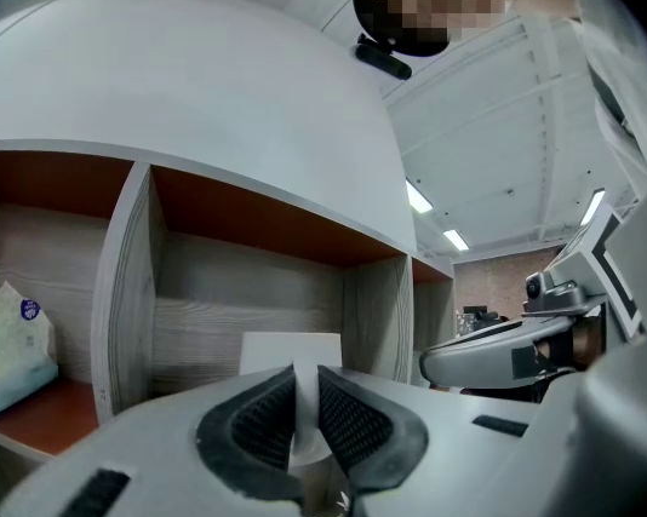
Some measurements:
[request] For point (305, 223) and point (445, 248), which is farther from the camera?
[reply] The farther one is point (445, 248).
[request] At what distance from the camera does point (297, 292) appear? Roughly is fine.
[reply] Depth: 282 mm.
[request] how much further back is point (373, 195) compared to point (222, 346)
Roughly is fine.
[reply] Around 299 mm, I think.
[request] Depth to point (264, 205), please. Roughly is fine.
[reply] I'd estimate 145 mm.
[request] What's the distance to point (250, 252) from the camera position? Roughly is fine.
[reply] 247 mm, roughly.
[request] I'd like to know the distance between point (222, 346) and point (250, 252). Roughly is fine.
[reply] They're about 134 mm apart.
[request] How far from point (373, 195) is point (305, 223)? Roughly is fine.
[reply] Approximately 378 mm.
